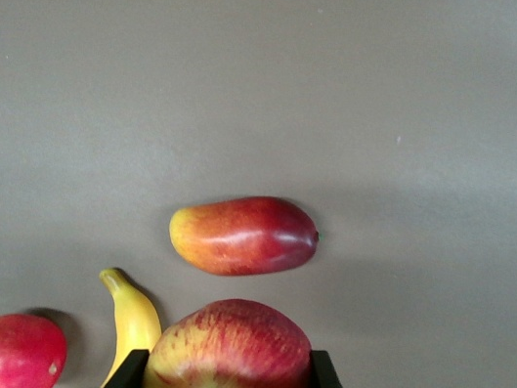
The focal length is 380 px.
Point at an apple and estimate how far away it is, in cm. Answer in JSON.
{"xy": [226, 383], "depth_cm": 13.2}
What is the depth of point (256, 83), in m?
0.33
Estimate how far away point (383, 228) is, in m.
0.34
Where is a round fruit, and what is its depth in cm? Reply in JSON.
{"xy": [11, 358], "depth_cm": 29.7}
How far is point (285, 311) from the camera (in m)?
0.36
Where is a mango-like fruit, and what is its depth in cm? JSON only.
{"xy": [244, 236], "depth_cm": 29.2}
